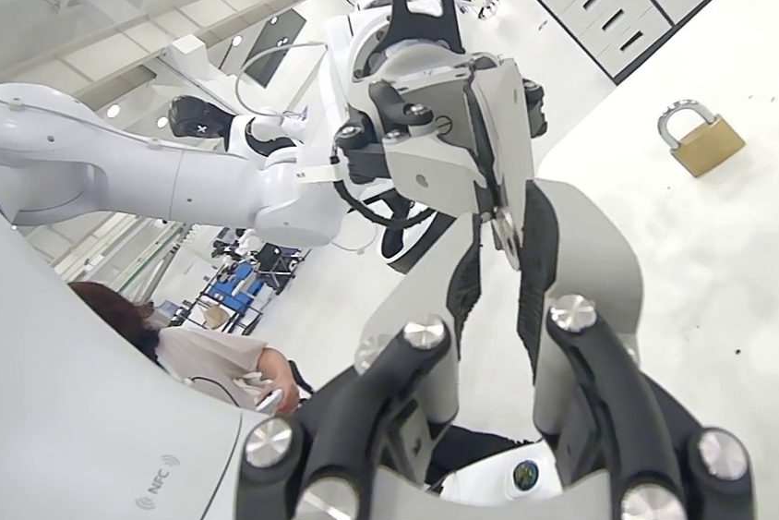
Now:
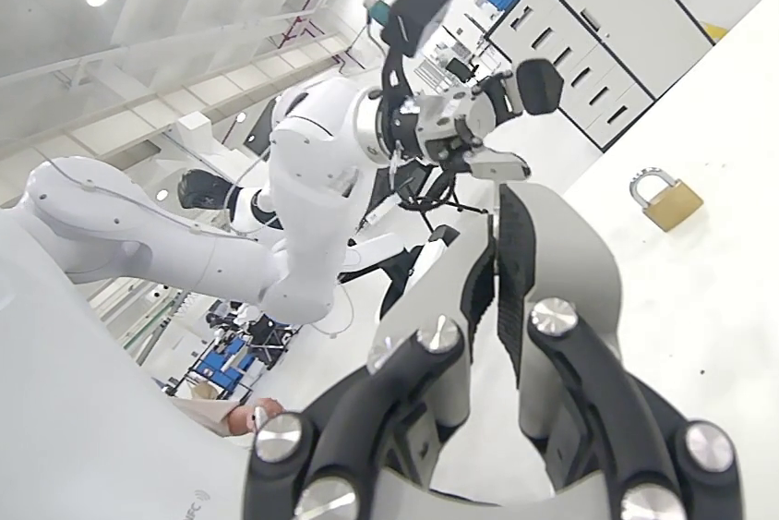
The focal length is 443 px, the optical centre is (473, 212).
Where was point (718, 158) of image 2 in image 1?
[765, 89]
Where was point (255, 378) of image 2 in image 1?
[264, 302]
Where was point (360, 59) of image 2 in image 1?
out of view
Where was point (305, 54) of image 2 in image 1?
out of view
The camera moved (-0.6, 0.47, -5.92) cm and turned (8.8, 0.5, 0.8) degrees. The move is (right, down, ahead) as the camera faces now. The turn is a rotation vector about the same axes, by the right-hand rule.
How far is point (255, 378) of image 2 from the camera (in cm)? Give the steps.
Same point in image 1: (264, 302)
Lens distortion: too large to triangulate
Depth by eye ≈ 529.7 cm
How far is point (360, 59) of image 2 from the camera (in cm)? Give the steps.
Same point in image 1: out of view, so can't triangulate
Depth by eye ≈ 786.4 cm
